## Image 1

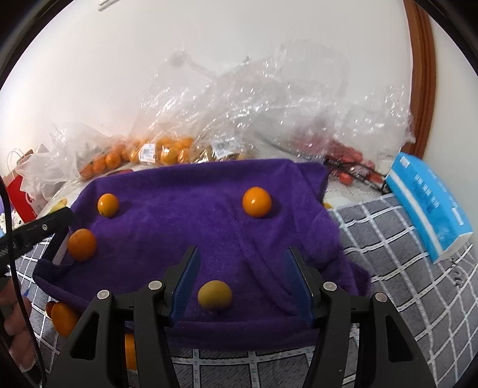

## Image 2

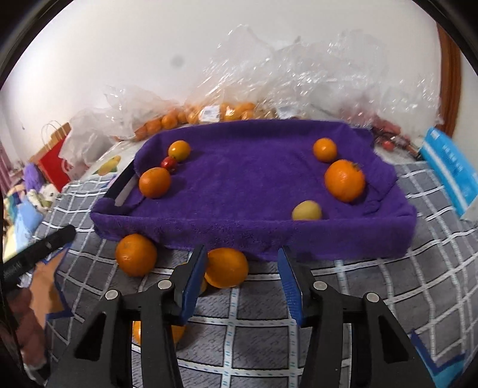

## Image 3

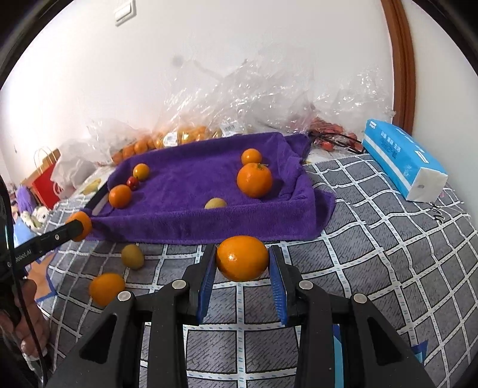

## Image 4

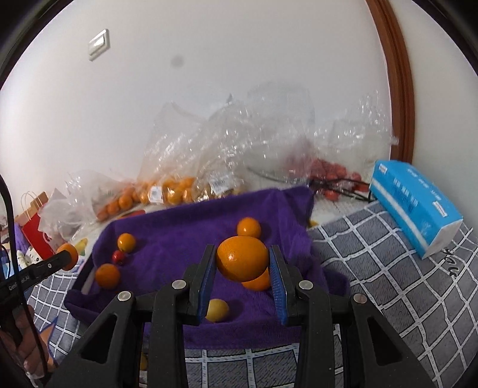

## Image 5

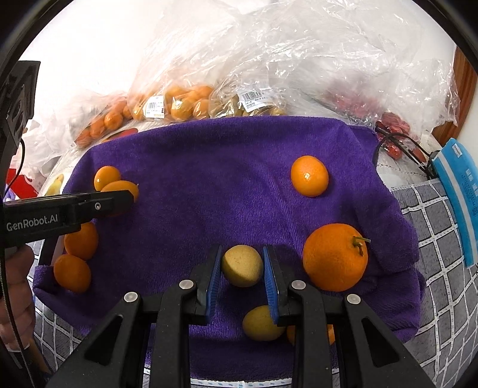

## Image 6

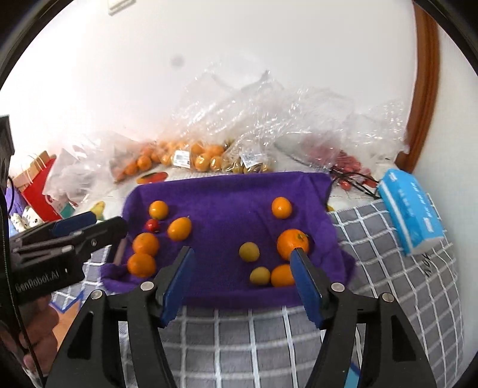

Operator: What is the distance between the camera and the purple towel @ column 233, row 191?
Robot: 0.335m
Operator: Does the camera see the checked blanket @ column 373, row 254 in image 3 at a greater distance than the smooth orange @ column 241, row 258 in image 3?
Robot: yes
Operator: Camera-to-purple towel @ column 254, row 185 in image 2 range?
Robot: 0.208m
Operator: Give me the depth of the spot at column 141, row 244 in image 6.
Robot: 0.239m
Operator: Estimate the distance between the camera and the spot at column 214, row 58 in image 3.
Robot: 0.373m
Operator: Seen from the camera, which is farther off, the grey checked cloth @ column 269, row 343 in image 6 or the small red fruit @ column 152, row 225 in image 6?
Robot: the small red fruit
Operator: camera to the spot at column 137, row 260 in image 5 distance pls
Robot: 0.130m
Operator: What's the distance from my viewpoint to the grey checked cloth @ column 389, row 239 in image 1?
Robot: 0.162m
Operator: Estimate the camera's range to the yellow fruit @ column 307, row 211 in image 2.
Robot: 0.147m
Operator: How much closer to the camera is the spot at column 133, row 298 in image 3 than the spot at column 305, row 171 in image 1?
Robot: 0.200m
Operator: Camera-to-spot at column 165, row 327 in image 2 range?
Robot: 0.049m
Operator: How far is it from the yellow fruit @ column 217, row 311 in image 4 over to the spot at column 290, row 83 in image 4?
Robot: 0.445m
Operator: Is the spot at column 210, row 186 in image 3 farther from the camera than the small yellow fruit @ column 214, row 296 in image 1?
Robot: yes
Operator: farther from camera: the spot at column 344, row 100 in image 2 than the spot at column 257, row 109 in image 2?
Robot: no
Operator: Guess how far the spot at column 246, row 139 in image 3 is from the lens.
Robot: 0.325m
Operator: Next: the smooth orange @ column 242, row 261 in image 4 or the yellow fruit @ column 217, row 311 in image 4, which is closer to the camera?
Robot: the smooth orange
